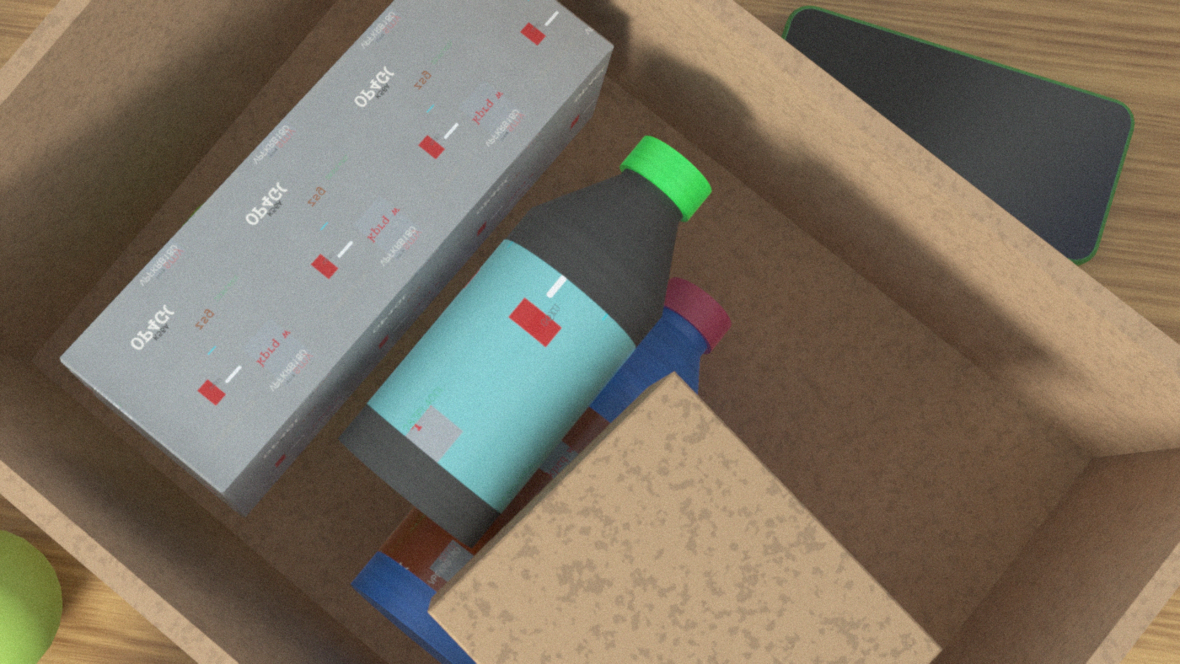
From the viewpoint of this photo, the box at pixel (672, 561) is 46.6 cm away.
From the viewpoint of this photo, the point at (656, 1) is 51.2 cm away.
From the viewpoint of this photo, the bottle at pixel (528, 343) is 49.5 cm away.
From the viewpoint of this photo, the point at (498, 257) is 51.2 cm away.
From the viewpoint of this photo, the point at (352, 410) is 63.9 cm away.
From the viewpoint of this photo, the point at (378, 478) is 63.6 cm away.
The estimated depth of the point at (893, 293) from the camera is 62.9 cm.
Looking through the camera, the point at (618, 40) is about 59.0 cm away.
